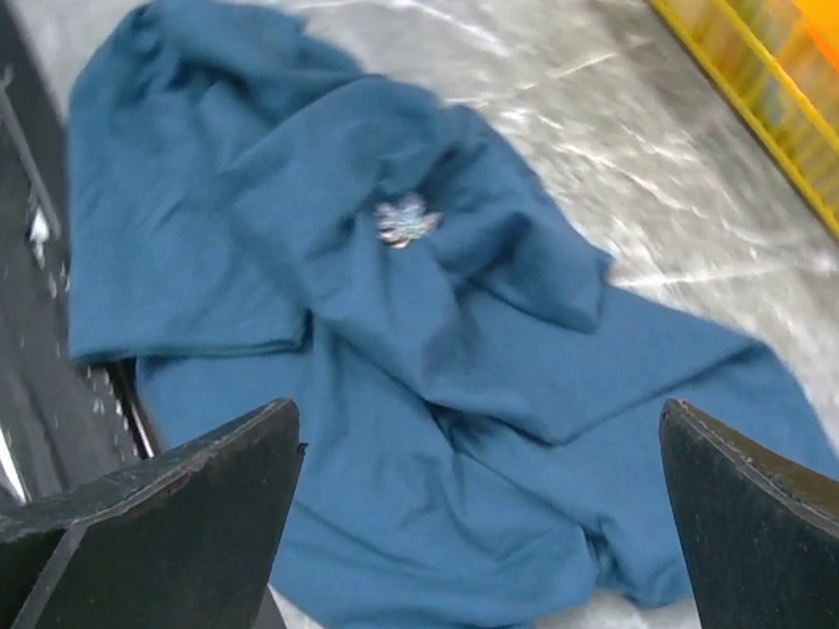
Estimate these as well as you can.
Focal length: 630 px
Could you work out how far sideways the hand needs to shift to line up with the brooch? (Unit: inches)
2.2 inches left.
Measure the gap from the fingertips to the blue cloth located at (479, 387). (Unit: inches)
8.3 inches.
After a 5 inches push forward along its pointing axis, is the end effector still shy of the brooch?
Yes.
